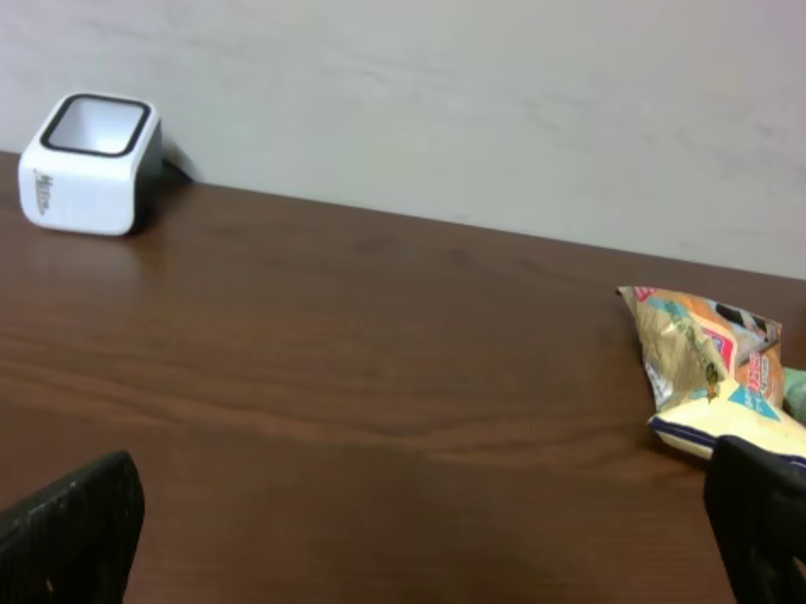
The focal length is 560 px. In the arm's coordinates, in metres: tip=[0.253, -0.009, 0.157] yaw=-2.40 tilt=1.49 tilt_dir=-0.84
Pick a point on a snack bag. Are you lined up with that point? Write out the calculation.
Snack bag: pixel (702, 369)
Going straight down, the gripper lands: below the image
Gap right in the image ≈ 0.212 m
Gap up in the image ≈ 0.230 m
Image right, in the arm's axes = (cos(yaw), sin(yaw)) = (cos(-2.40), sin(-2.40)) = (-0.737, -0.675)
Image up, in the arm's axes = (-sin(yaw), cos(yaw)) = (0.675, -0.737)
Move = gap right × image right + gap up × image up = 0.212 × (-0.737, -0.675) + 0.230 × (0.675, -0.737) = (-0.001, -0.313) m
New position = tip + move = (0.253, -0.009) + (-0.001, -0.313) = (0.252, -0.322) m
Distance to move = √((-0.001)² + (-0.313)²) = 0.313 m
Lined up (within 0.02 m)? 0.313 ≥ 0.02, so no
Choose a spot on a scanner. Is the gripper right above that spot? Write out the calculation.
Scanner: pixel (86, 162)
Going straight down, the gripper lands: below the image
Gap right in the image ≈ -0.248 m
Gap up in the image ≈ 0.359 m
Image right, in the arm's axes = (cos(yaw), sin(yaw)) = (cos(-2.40), sin(-2.40)) = (-0.737, -0.675)
Image up, in the arm's axes = (-sin(yaw), cos(yaw)) = (0.675, -0.737)
Move = gap right × image right + gap up × image up = -0.248 × (-0.737, -0.675) + 0.359 × (0.675, -0.737) = (0.425, -0.097) m
New position = tip + move = (0.253, -0.009) + (0.425, -0.097) = (0.678, -0.106) m
Distance to move = √(0.425² + (-0.097)²) = 0.436 m
Lined up (within 0.02 m)? 0.436 ≥ 0.02, so no
